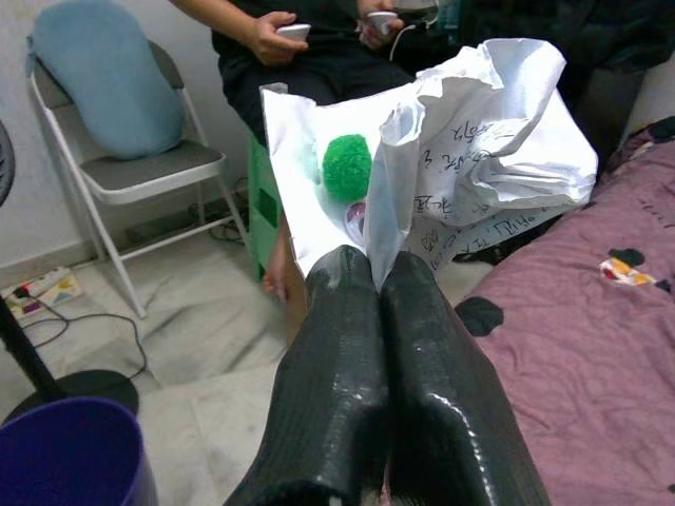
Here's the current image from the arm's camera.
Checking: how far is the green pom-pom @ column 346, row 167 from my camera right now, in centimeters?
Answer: 11.8
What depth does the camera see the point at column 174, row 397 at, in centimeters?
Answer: 100.6
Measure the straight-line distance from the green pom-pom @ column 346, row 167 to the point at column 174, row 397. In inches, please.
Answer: 40.8
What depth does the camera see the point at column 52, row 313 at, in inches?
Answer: 49.2
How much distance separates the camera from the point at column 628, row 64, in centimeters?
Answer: 91.4
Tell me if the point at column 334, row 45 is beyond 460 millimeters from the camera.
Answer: Yes
